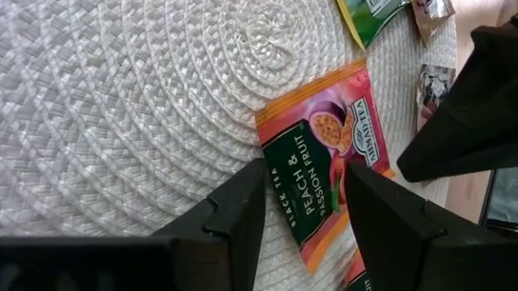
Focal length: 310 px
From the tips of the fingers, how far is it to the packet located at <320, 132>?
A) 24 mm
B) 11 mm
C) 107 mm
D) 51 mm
A
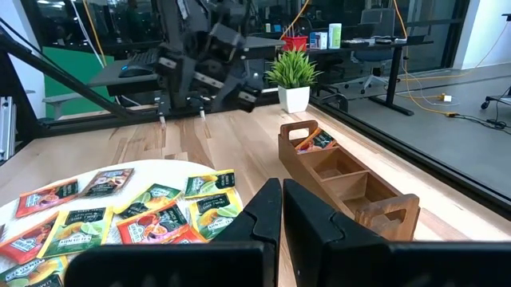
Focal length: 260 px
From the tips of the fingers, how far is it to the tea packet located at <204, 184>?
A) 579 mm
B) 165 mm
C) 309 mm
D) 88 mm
C
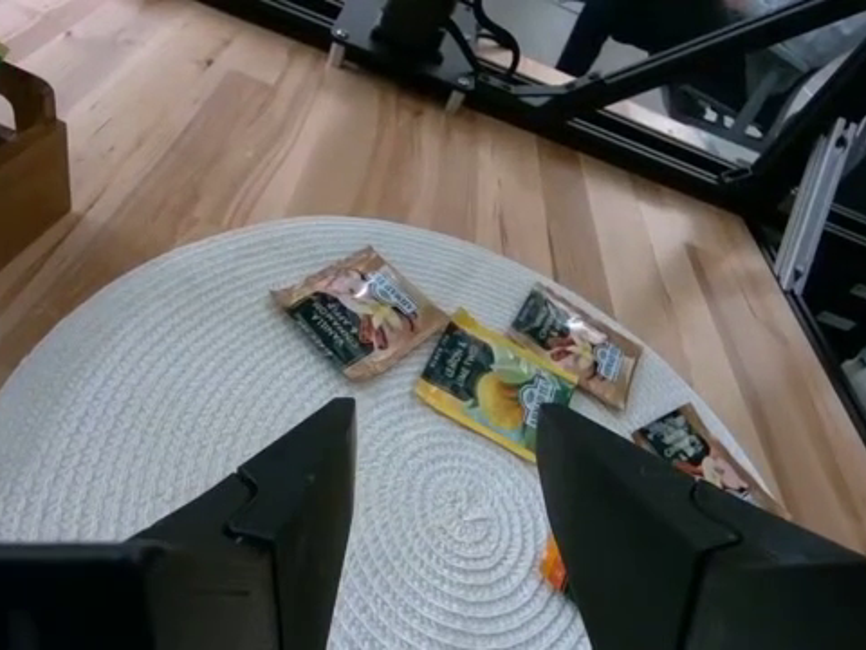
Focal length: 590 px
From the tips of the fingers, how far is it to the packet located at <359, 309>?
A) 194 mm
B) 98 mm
A
